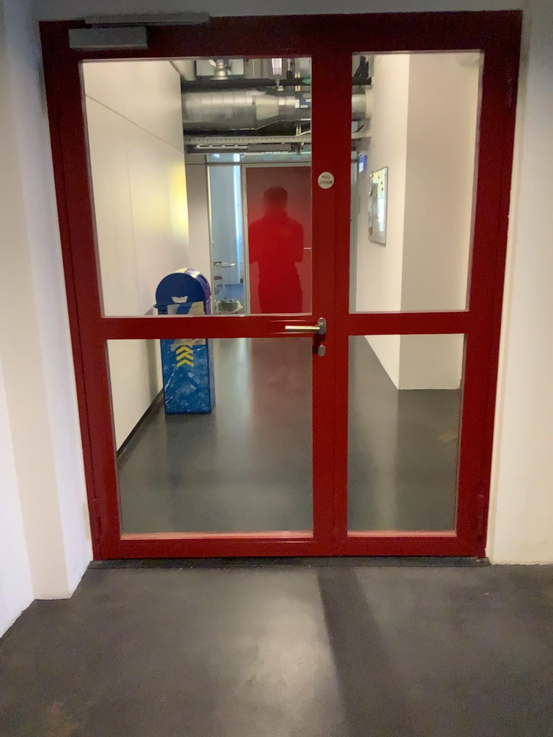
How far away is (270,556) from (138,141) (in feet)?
9.95

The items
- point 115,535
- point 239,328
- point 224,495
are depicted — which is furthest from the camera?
point 224,495

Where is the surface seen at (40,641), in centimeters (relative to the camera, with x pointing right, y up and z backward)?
(-86, -100, -223)

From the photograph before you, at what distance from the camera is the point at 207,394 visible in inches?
188

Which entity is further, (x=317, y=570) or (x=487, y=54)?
(x=317, y=570)

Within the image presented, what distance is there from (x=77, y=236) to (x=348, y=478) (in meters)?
2.05

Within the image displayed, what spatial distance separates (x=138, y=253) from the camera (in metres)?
4.35

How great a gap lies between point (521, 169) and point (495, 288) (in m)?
0.44

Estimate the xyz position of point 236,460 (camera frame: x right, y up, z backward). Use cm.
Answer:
(-26, -59, -386)

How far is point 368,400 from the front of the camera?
4.65 m

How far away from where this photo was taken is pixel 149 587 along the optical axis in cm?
254

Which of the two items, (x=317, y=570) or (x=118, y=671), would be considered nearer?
(x=118, y=671)

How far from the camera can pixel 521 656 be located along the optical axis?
2107 millimetres

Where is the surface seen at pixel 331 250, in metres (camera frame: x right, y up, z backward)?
(0.21, 0.45, -2.40)

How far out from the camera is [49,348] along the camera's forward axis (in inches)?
91.7

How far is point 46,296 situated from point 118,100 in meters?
2.12

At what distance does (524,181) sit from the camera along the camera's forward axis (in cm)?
229

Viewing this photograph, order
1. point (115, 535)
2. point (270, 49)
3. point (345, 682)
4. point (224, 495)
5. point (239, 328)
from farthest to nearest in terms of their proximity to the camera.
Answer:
1. point (224, 495)
2. point (115, 535)
3. point (239, 328)
4. point (270, 49)
5. point (345, 682)

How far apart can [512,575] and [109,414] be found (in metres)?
1.86

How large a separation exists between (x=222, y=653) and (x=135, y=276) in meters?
2.80

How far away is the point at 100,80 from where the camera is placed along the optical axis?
3.69 m

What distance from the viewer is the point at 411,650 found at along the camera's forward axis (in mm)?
2137
